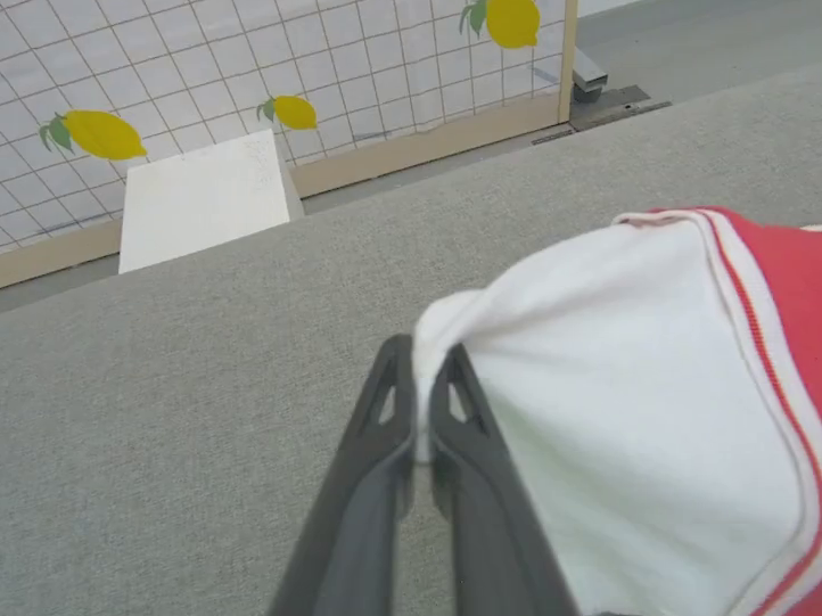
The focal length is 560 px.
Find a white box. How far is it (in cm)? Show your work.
Pixel: (205, 197)
Edges: (123, 222), (287, 172)
Apparent size = √((287 − 123)² + (222 − 172)²) = 171 px
True size ≈ 22.7 cm
Distance = focal length × true size / apparent size = 560 × 22.7 / 171 = 74.3 cm
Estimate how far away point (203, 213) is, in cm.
71.3
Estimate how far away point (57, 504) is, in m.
0.257
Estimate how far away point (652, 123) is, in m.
0.369
